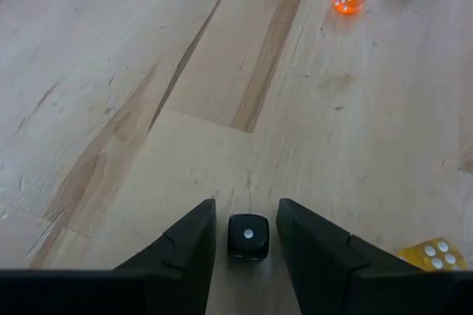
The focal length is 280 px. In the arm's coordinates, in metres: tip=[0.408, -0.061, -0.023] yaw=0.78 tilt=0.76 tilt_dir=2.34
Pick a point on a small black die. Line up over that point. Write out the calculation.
Small black die: at (248, 236)
Spot straight below the gripper: (249, 210)
Error right in the picture ≈ -0.002 m
Error up in the picture ≈ -0.012 m
Picture right, in the arm's axes = (cos(yaw), sin(yaw)) = (cos(0.78), sin(0.78)) = (0.711, 0.703)
Picture up, in the arm's axes = (-sin(yaw), cos(yaw)) = (-0.703, 0.711)
Move = error right * picture right + error up * picture up = -0.002 * (0.711, 0.703) + (-0.012) * (-0.703, 0.711) = (0.007, -0.010) m
Goal = tip + move = (0.408, -0.061) + (0.007, -0.010) = (0.415, -0.071) m
Length of the move = sqrt(0.007^2 + (-0.010)^2) = 0.012 m
Lined up to begin with (within 0.02 m)? 0.012 < 0.02, so yes
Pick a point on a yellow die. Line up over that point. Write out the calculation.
Yellow die: at (436, 254)
Spot straight below the gripper: (249, 210)
Error right in the picture ≈ 0.059 m
Error up in the picture ≈ -0.018 m
Picture right, in the arm's axes = (cos(yaw), sin(yaw)) = (cos(0.78), sin(0.78)) = (0.711, 0.703)
Picture up, in the arm's axes = (-sin(yaw), cos(yaw)) = (-0.703, 0.711)
Move = error right * picture right + error up * picture up = 0.059 * (0.711, 0.703) + (-0.018) * (-0.703, 0.711) = (0.055, 0.029) m
Goal = tip + move = (0.408, -0.061) + (0.055, 0.029) = (0.463, -0.032) m
Length of the move = sqrt(0.055^2 + 0.029^2) = 0.062 m
Lined up to begin with (within 0.02 m)? 0.062 >= 0.02, so no
